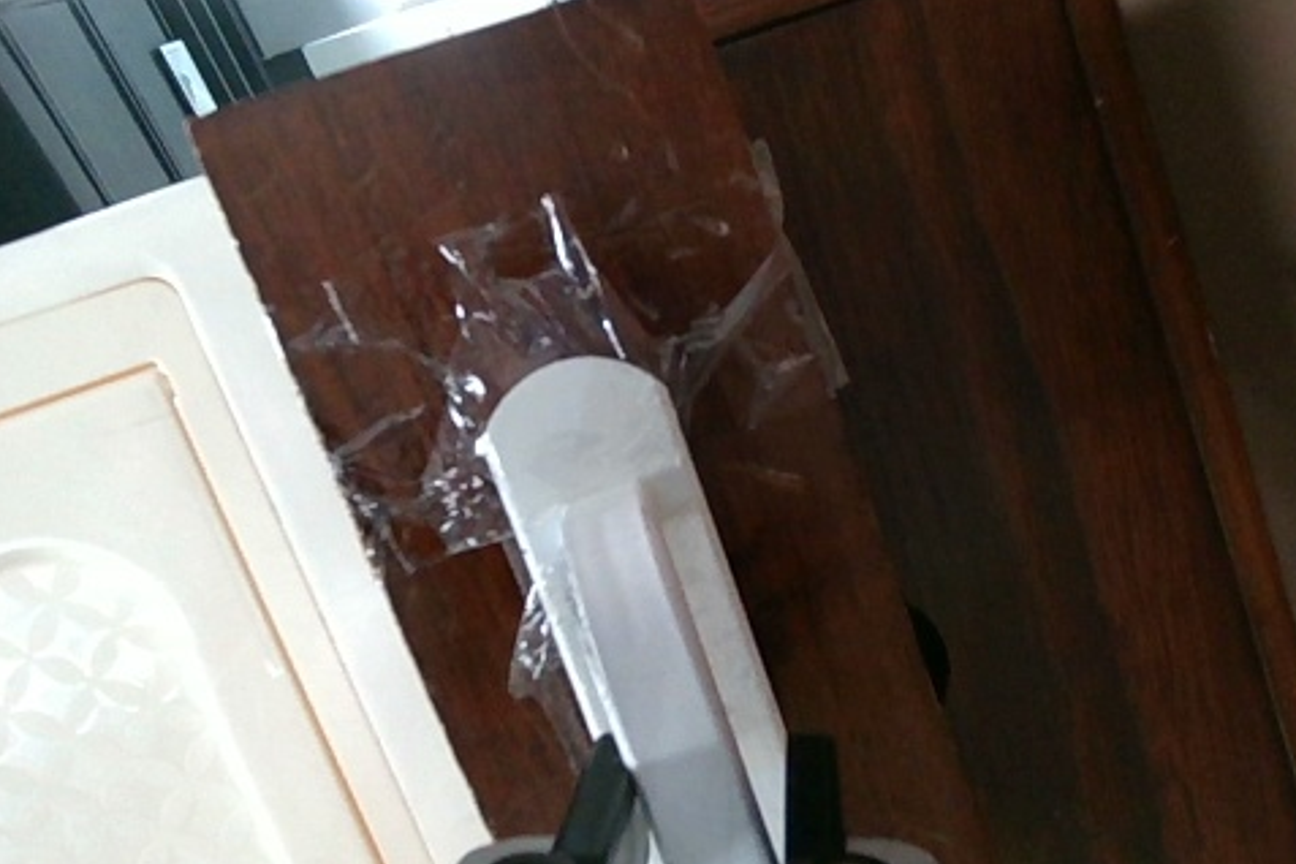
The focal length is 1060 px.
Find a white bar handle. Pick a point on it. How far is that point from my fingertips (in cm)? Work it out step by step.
Where the fingertips would meet: at (702, 739), depth ≈ 16.3 cm
White bar handle: at (639, 604), depth ≈ 14.2 cm
Ahead = object depth - fingertip depth = 14.2 - 16.3 = -2.1 cm
Right of the fingertips ≈ -0.7 cm
Down from the fingertips ≈ -2.5 cm
Distance = √(ahead² + right² + down²) = √((-2.1)² + (-0.7)² + (-2.5)²) = 3.3 cm
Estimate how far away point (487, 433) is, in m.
0.161
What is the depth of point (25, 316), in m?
0.256
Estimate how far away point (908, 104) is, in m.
0.276
